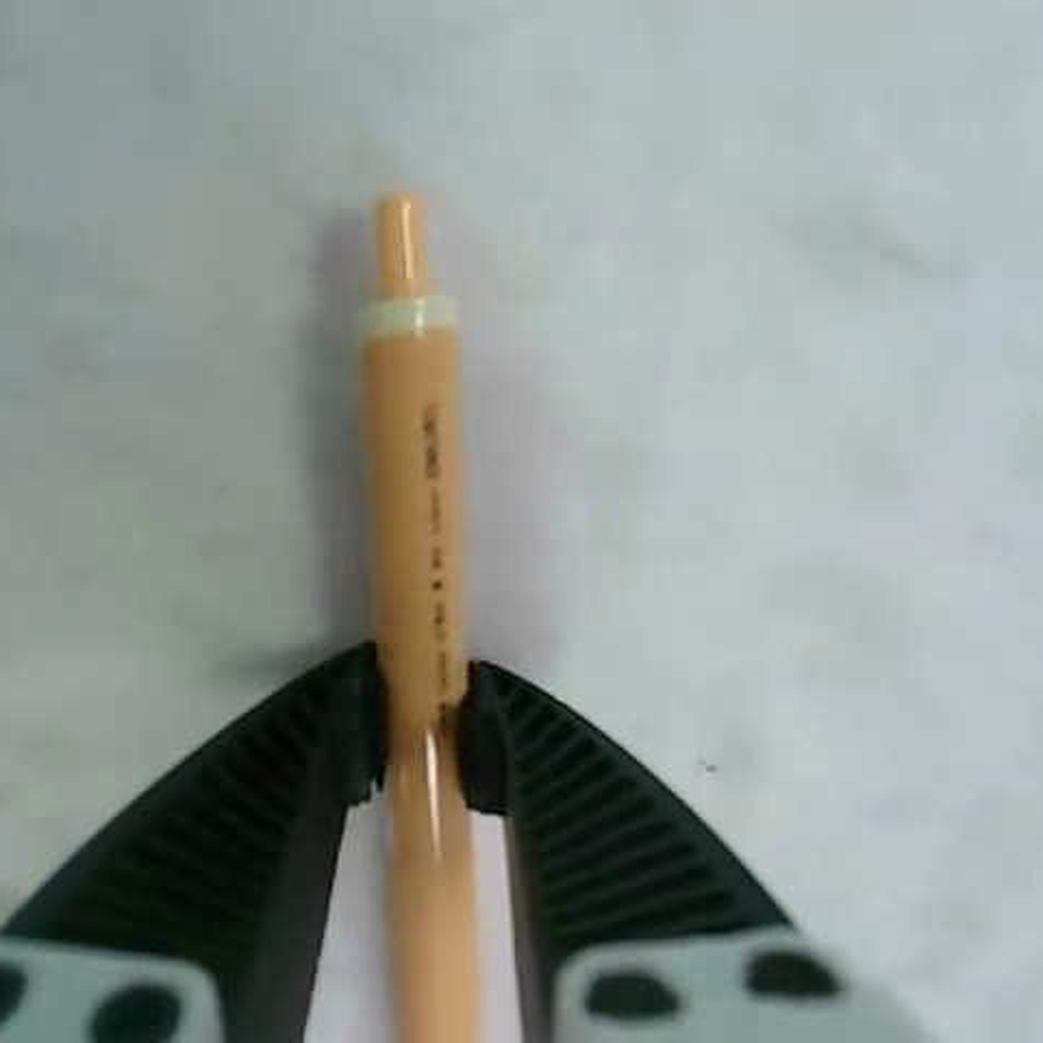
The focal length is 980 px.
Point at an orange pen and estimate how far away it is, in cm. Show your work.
Position in the image: (413, 479)
Edges: (374, 620), (463, 617)
Apparent size = √((463 − 374)² + (620 − 617)²) = 89 px
Physical size ≈ 1.2 cm
Distance from the camera = focal length × physical size ÷ apparent size = 980 × 1.2 ÷ 89 = 13.2 cm
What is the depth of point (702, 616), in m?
0.133
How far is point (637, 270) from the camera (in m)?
0.119
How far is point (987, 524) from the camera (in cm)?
12.8
